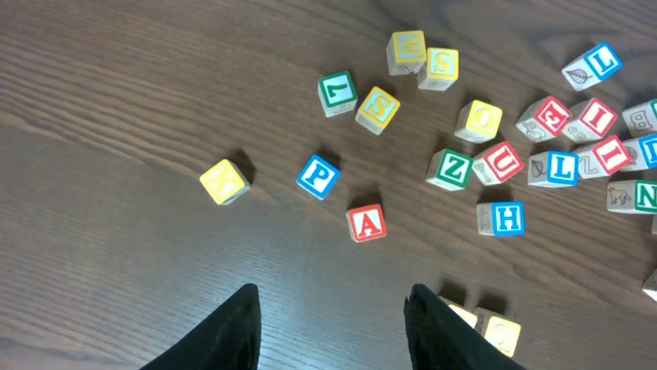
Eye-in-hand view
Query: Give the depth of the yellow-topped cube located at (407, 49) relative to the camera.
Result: 12.4 inches
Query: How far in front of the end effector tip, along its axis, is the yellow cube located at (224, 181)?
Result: 7.8 inches
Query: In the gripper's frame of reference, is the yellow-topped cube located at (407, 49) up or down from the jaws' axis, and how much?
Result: Up 1.9 inches
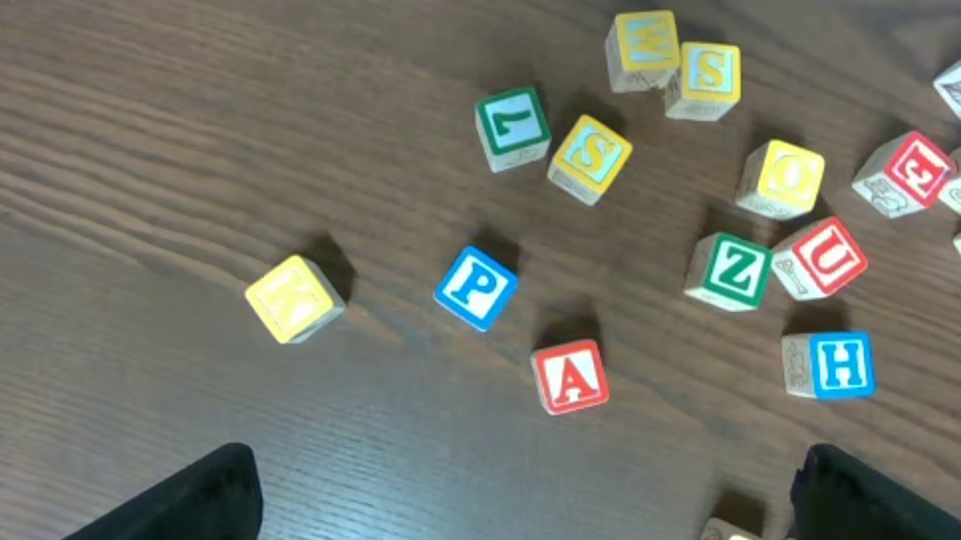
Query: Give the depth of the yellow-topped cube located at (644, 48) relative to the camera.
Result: 12.7 inches
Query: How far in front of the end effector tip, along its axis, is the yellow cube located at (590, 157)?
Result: 9.1 inches
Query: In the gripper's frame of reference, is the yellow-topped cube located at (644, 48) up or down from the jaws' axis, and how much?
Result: Up 0.9 inches
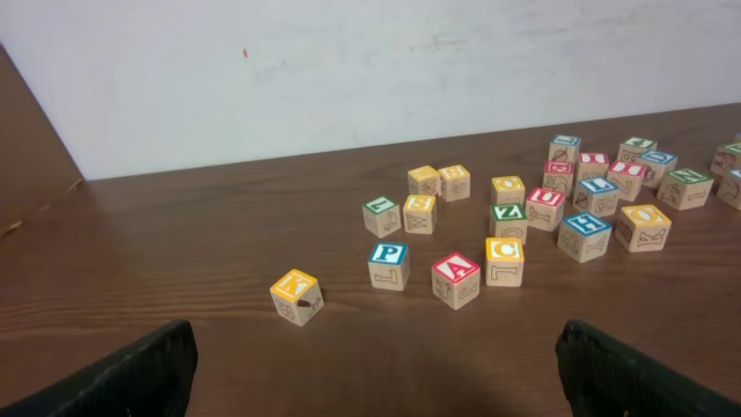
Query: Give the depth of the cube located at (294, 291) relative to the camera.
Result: 12.1 inches
